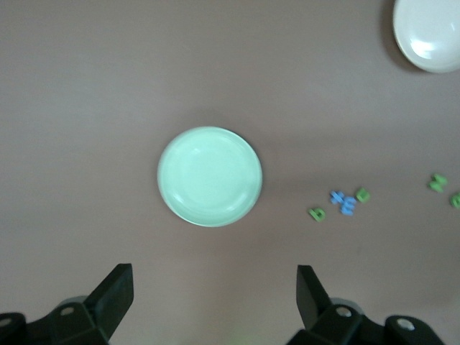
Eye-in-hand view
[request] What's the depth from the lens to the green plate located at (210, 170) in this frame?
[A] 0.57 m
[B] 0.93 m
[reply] [A] 0.57 m
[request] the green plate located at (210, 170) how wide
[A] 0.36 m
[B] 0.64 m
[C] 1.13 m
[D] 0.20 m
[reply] [D] 0.20 m
